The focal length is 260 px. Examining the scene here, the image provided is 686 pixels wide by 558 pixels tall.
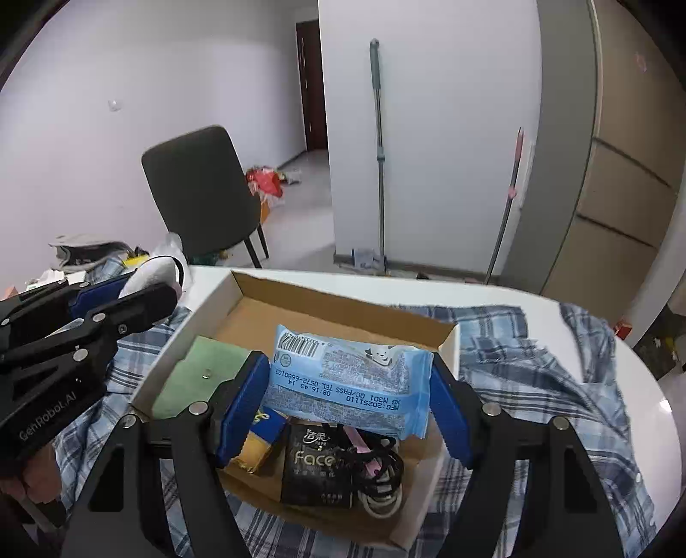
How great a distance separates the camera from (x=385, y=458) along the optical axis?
146 millimetres

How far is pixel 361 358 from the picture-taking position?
0.352ft

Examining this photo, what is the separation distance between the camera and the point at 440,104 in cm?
84.2

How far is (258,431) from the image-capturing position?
0.162 meters

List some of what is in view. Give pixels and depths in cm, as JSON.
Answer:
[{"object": "blue wipes pack", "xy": [352, 378], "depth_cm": 10.2}, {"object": "plaid cloth", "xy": [536, 378], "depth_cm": 17.8}]

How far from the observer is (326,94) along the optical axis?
93.7 centimetres

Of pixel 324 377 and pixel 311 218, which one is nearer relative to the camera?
pixel 324 377

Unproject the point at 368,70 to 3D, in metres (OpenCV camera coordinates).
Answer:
(0.110, -0.897, 0.819)

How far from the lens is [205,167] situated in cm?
76.9

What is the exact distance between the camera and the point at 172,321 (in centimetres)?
25.3

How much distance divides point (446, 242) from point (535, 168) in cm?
60.5

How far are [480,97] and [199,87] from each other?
2061 millimetres

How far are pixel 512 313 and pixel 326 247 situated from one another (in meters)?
1.532

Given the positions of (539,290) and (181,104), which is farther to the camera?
(181,104)

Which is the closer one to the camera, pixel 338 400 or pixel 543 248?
pixel 338 400

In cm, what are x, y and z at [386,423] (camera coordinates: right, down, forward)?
(1.8, 5.6, 9.7)

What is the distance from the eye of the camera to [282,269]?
158.3 centimetres

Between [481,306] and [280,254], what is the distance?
1.560 metres
